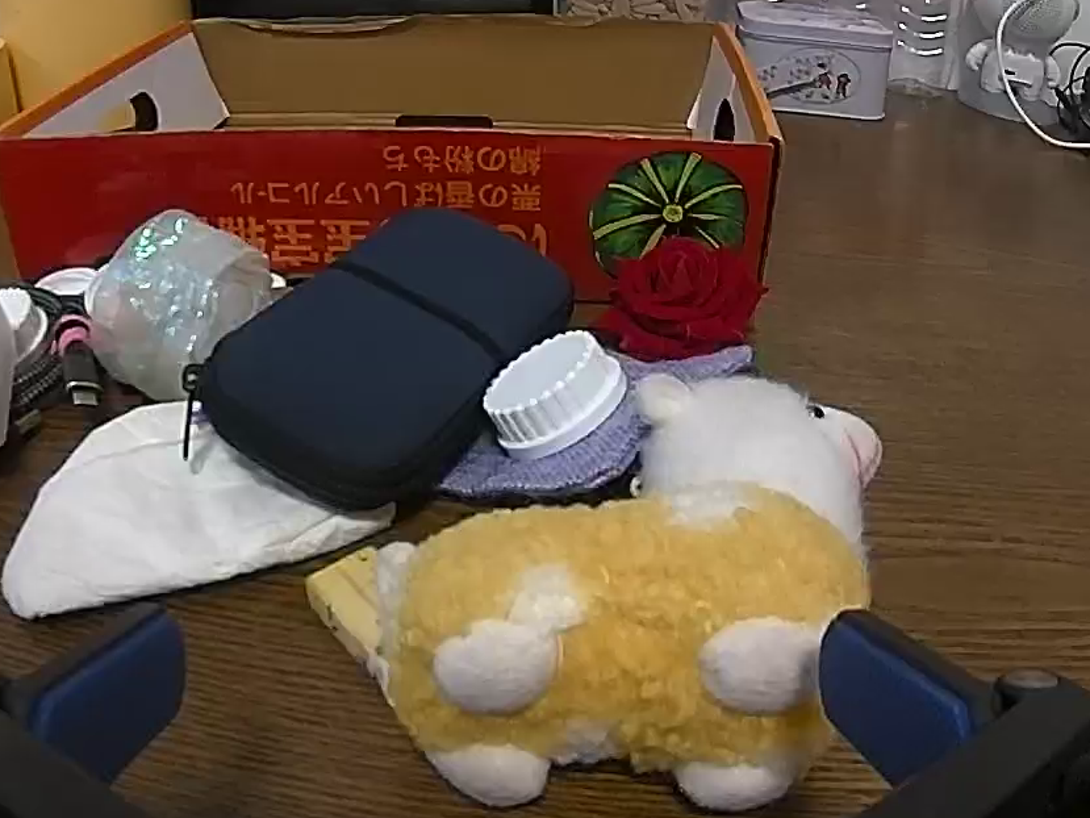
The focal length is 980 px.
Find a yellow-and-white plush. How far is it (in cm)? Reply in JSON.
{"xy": [652, 631], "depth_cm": 17.5}
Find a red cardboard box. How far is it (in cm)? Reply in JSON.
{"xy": [558, 157], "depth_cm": 34.7}
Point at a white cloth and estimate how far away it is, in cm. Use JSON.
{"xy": [126, 525], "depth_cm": 25.1}
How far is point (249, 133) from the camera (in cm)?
35.4
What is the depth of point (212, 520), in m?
0.259
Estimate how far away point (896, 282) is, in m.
0.402
